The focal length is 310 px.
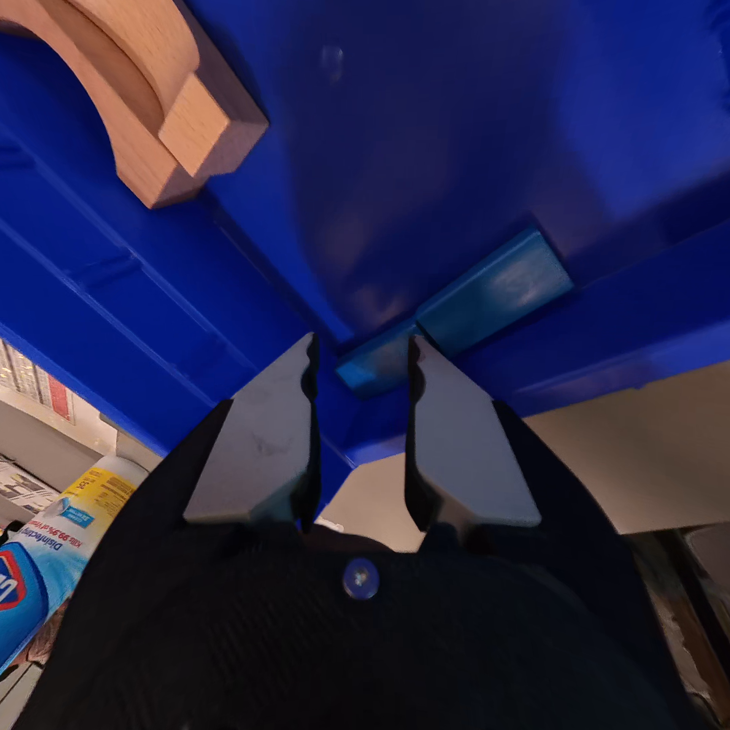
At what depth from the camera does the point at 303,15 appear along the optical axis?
0.11 meters

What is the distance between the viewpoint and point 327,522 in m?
0.34

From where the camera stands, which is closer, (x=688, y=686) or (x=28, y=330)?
(x=28, y=330)

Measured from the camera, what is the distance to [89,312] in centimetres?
11.2

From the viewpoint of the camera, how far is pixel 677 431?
16.8 cm

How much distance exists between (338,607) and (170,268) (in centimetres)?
14.7

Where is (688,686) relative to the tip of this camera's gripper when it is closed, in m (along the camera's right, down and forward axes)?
(1.626, 1.626, 1.385)

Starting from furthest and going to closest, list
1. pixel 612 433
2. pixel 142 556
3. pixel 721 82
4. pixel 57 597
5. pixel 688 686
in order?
pixel 688 686 > pixel 57 597 > pixel 612 433 > pixel 721 82 > pixel 142 556

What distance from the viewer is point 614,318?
116 millimetres

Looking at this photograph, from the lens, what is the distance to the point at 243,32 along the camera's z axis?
0.381ft

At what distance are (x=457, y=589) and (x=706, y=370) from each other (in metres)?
0.18

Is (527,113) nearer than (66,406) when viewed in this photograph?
Yes

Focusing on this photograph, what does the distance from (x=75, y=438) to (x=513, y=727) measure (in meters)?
0.53

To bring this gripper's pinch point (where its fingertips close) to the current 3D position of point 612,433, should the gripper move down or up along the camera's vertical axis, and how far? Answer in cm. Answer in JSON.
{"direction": "down", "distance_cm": 5.4}

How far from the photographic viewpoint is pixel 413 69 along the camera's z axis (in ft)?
0.36

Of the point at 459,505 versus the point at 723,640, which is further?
the point at 723,640

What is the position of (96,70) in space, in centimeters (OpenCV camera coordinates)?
(-9.6, -10.5, 10.9)

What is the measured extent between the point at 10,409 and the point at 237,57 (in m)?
0.52

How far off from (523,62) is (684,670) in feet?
8.68

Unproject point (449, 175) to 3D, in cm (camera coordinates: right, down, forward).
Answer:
(3.5, -7.8, 12.6)

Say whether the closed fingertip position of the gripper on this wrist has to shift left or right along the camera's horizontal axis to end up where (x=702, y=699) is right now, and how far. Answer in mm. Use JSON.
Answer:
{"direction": "right", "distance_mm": 1623}

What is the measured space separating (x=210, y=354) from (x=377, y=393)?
95 mm

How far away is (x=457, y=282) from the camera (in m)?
0.14

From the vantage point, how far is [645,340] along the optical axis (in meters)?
0.10

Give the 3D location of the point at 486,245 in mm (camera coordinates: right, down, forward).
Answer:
(55, -54, 138)

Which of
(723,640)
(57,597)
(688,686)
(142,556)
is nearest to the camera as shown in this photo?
(142,556)

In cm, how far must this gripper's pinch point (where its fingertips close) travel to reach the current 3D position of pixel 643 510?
22.8
